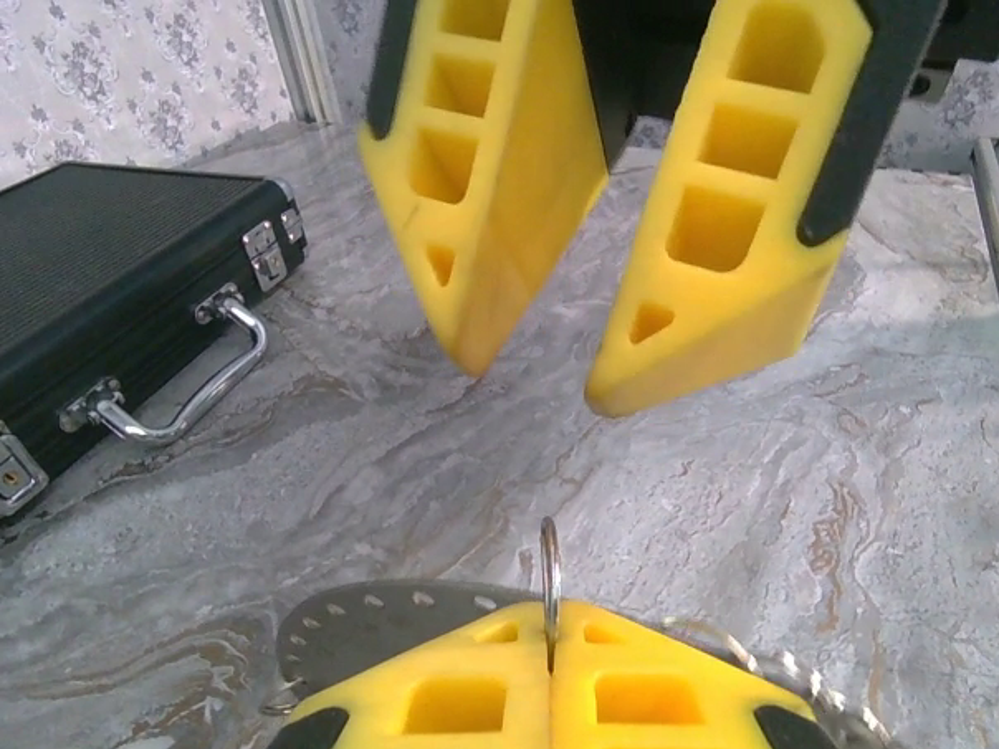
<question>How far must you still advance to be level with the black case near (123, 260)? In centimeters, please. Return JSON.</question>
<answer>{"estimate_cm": 28.0}</answer>
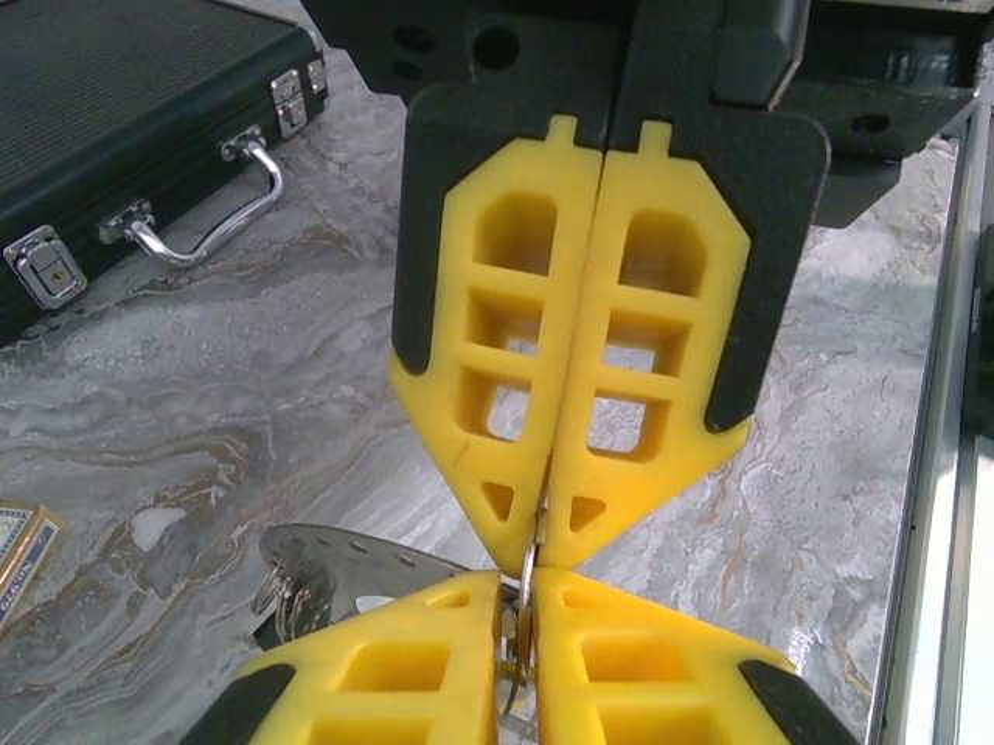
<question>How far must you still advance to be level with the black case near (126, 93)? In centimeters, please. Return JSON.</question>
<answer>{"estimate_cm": 31.9}</answer>
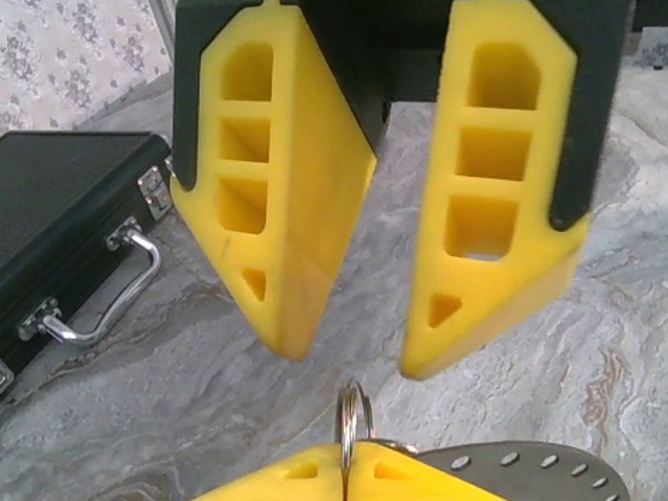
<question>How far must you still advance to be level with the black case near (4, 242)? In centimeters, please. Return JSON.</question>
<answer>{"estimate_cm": 28.4}</answer>
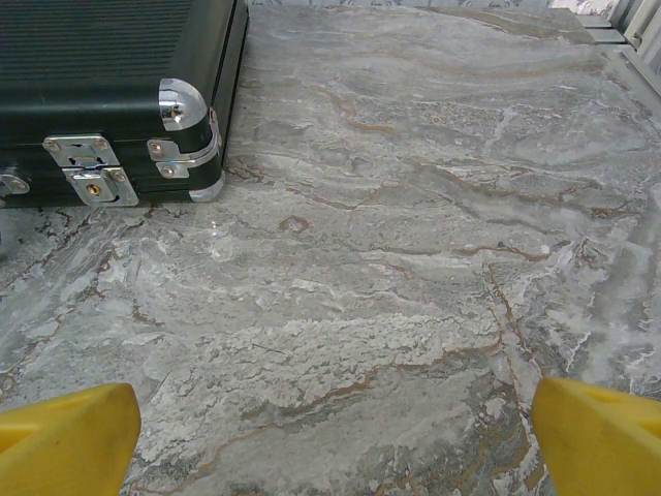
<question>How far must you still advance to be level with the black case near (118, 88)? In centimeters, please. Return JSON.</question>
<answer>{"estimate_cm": 10.8}</answer>
